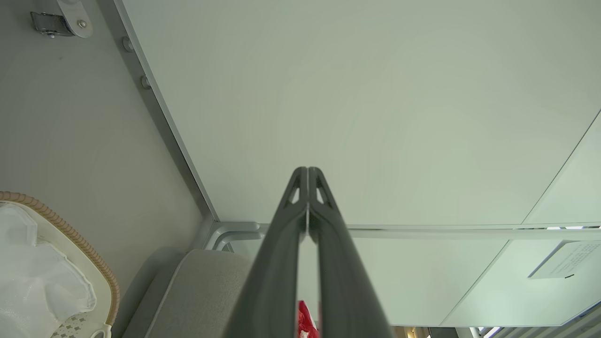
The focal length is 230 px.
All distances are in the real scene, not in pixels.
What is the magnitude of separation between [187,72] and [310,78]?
30.3 cm

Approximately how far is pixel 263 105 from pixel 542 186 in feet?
2.746

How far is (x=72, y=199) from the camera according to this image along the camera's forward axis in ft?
1.439

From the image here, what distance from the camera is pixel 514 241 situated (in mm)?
797

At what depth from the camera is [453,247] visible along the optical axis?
84.2cm

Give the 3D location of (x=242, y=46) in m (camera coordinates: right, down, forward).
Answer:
(-0.130, -0.259, 0.510)

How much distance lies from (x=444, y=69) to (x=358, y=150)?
27.7cm

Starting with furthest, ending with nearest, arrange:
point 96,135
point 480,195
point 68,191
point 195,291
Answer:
point 480,195 > point 195,291 > point 96,135 > point 68,191

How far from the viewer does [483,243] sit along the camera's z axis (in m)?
0.815

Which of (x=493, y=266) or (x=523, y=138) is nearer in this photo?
(x=523, y=138)

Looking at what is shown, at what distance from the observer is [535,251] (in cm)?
80.4

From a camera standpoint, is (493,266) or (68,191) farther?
(493,266)

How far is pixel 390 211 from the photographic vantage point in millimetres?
777

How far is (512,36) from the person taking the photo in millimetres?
433

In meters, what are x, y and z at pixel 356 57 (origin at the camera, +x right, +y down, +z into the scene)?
(0.124, -0.228, 0.502)

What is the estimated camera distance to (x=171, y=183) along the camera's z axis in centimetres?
73.6

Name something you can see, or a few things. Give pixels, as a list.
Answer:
- clothing (304, 319)

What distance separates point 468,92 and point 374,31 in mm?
259
